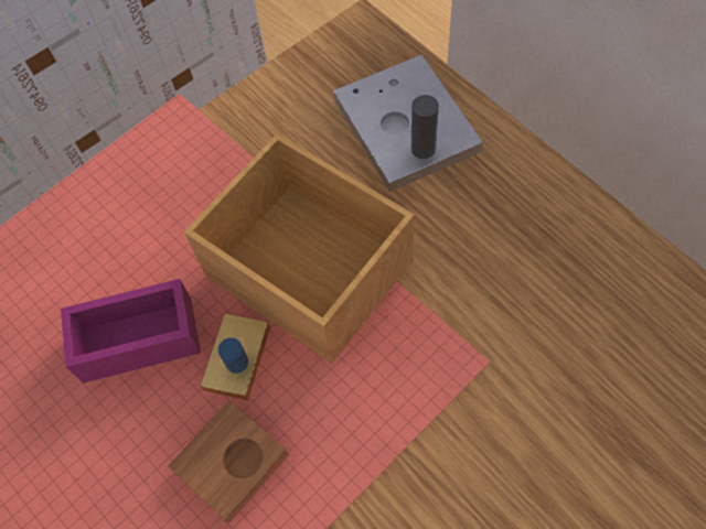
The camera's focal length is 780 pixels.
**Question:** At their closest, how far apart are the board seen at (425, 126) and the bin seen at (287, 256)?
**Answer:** About 4.9cm.

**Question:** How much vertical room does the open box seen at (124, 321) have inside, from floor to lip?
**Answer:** About 3.3cm.

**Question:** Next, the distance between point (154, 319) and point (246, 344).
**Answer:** About 8.8cm.

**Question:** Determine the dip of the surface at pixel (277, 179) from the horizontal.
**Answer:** About 90°.

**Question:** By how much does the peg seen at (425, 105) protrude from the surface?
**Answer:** About 6.3cm.

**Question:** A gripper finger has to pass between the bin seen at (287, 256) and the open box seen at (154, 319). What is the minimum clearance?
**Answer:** About 2.4cm.

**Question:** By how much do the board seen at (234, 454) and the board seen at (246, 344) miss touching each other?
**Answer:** About 0.7cm.

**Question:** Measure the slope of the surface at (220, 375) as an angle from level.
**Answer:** About 0°.

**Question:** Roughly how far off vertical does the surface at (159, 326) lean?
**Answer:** About 90°.

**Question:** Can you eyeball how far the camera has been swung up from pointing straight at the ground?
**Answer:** About 28°.

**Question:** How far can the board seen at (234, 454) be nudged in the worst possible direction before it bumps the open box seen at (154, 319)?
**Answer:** About 5.7cm.

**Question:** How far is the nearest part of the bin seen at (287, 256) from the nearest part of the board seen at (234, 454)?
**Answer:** About 7.7cm.

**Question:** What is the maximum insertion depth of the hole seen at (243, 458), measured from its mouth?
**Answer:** About 1.2cm.

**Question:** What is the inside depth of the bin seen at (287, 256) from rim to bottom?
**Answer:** About 7.6cm.

